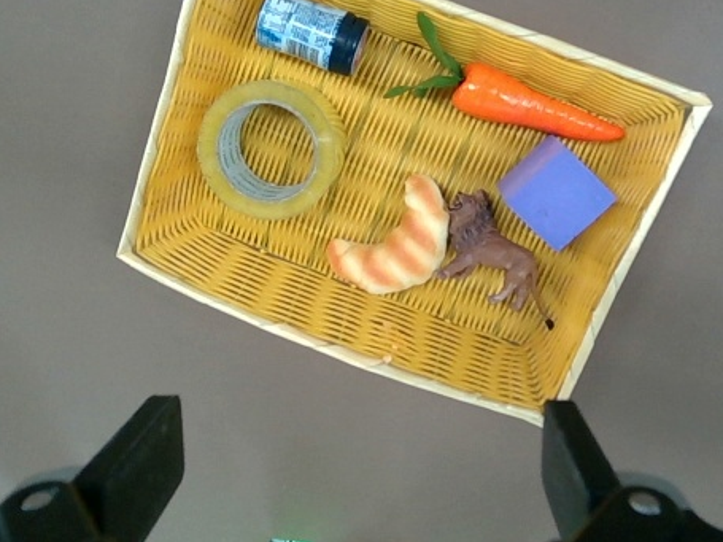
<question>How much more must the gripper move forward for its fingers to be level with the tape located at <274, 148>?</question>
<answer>About 38.2 centimeters along the axis.</answer>
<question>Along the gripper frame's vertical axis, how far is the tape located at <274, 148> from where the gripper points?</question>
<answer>It's 5.2 centimeters up.</answer>
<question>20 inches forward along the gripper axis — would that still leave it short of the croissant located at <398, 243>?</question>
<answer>No.</answer>
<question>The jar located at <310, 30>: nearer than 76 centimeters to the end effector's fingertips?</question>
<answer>Yes.</answer>
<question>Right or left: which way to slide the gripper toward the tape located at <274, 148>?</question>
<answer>Easy: left.</answer>
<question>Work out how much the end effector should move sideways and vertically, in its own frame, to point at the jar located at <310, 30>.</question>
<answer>The gripper should go 6.0 centimeters left and 14.3 centimeters up.</answer>
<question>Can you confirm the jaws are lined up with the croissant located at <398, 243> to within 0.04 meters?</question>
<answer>Yes.</answer>
